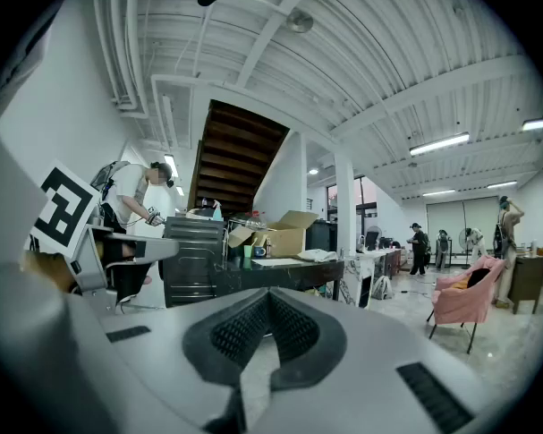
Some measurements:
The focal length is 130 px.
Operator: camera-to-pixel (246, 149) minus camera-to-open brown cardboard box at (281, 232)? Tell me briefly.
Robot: Pixel (246, 149) is 0.88 metres farther back.
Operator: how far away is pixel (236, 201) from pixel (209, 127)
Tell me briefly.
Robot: Best guess: 1.61 metres.
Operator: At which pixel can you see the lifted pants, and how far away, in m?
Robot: I don't see any lifted pants in this image.
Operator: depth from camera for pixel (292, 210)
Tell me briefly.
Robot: It's 1.91 metres away.
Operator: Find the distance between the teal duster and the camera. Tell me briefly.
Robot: There isn't a teal duster in this view.
